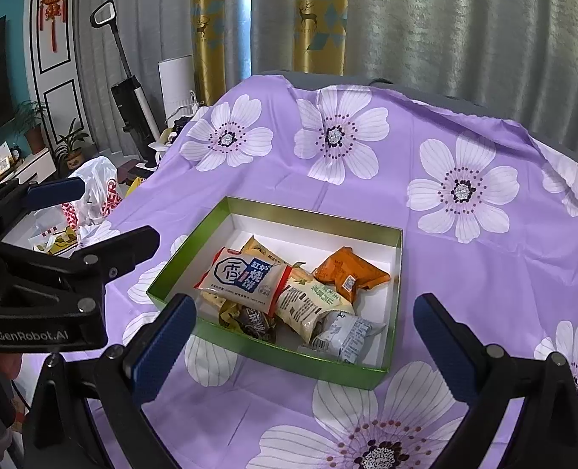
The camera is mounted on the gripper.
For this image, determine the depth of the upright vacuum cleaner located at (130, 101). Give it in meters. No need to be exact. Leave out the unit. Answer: 1.03
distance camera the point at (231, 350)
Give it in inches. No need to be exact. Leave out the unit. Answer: 11
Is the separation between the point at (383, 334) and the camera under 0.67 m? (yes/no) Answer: yes
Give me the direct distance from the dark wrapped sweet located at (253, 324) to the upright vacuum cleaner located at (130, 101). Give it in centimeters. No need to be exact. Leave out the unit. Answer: 134
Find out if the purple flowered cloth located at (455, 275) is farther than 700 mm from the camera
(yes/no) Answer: no
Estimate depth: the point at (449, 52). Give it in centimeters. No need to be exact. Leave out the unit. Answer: 59
